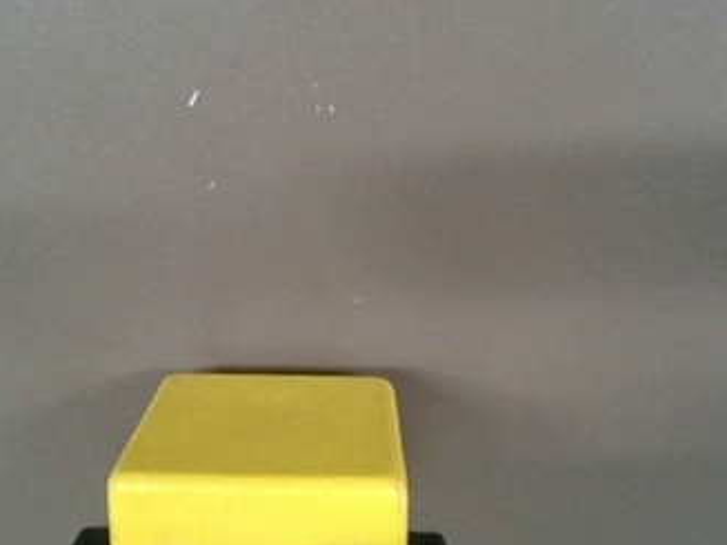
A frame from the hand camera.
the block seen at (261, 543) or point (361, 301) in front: The block seen at (261, 543).
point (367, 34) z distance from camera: 177 mm.
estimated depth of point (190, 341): 195 mm.
